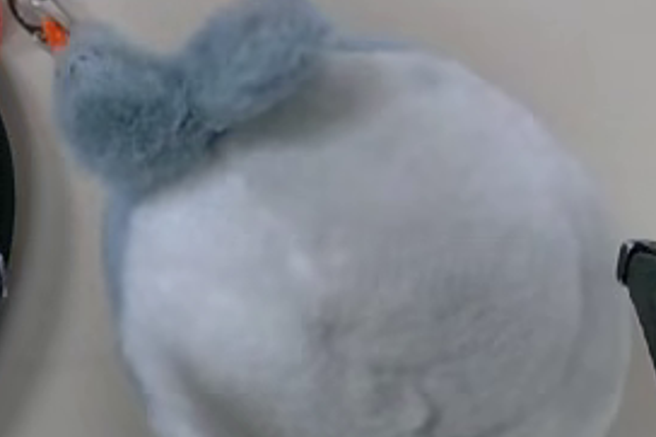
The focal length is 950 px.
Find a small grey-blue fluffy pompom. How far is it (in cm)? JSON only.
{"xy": [259, 56], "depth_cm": 12.8}
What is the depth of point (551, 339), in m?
0.13
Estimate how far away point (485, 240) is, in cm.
12.7
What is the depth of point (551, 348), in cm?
12.9
